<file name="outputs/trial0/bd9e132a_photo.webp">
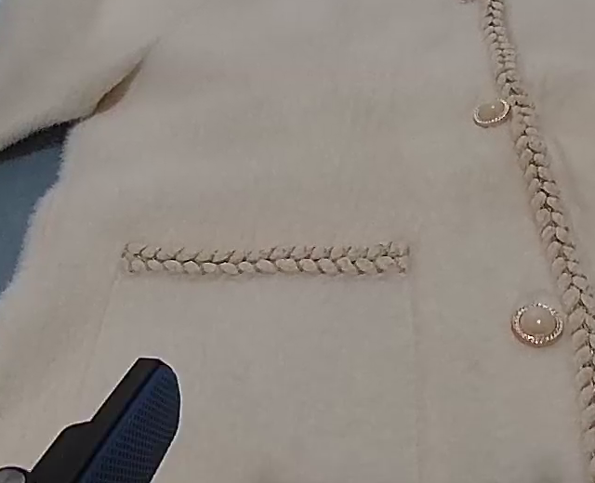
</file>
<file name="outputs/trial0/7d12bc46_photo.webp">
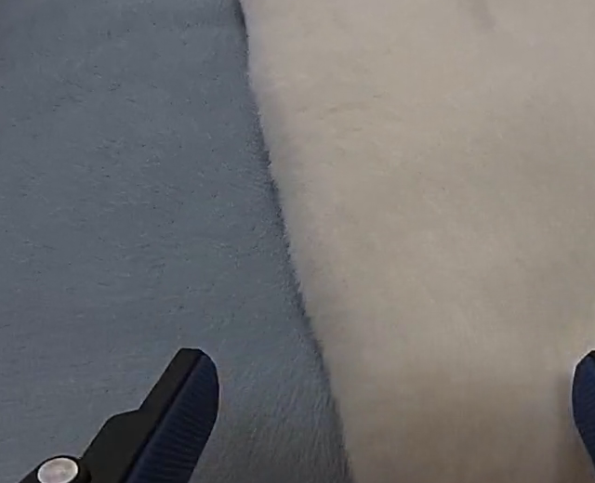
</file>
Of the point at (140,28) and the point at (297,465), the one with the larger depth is the point at (140,28).
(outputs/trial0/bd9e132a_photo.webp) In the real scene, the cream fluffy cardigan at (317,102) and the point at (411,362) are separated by 16.3 cm, point to point.
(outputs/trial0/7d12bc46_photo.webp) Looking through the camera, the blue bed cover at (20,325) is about 20.0 cm away.
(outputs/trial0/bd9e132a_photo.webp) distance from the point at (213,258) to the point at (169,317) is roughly 3.6 cm
